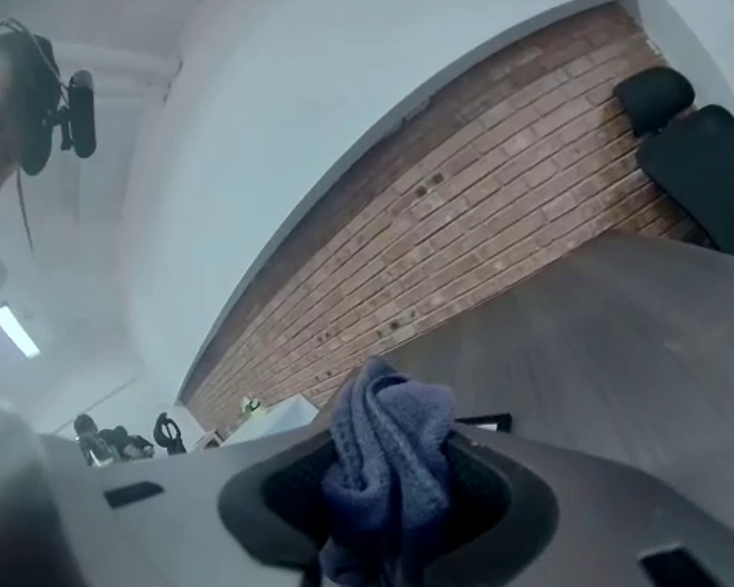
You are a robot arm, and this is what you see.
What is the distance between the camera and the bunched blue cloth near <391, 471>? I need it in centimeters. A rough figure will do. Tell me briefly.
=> About 7 centimetres.
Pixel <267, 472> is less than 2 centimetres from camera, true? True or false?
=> False
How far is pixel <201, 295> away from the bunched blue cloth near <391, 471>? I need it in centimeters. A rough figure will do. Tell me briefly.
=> Best guess: 160 centimetres.
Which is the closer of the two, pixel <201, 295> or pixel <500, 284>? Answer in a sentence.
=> The nearer one is pixel <500, 284>.
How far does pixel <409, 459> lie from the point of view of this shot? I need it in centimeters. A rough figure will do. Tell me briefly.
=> Around 7 centimetres.
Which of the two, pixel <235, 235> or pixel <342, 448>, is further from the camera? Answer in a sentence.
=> That's pixel <235, 235>.
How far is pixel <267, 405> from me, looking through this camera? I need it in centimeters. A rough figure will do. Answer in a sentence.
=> It's 166 centimetres away.
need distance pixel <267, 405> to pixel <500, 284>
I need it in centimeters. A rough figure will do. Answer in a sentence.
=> My estimate is 181 centimetres.
